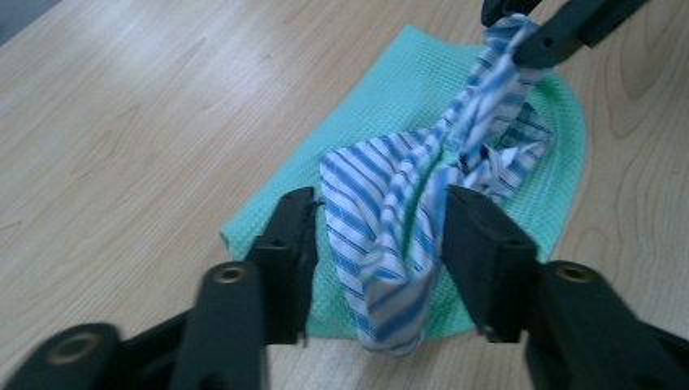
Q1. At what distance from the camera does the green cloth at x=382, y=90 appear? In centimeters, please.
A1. The green cloth at x=382, y=90 sits about 19.1 cm away.

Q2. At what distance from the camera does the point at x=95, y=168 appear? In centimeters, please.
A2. The point at x=95, y=168 sits about 22.1 cm away.

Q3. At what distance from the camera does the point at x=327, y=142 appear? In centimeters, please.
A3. The point at x=327, y=142 sits about 17.5 cm away.

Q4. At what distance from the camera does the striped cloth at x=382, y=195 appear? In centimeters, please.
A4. The striped cloth at x=382, y=195 sits about 15.3 cm away.

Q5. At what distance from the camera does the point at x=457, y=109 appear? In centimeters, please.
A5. The point at x=457, y=109 sits about 16.0 cm away.

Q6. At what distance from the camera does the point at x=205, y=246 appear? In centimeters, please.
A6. The point at x=205, y=246 sits about 18.1 cm away.

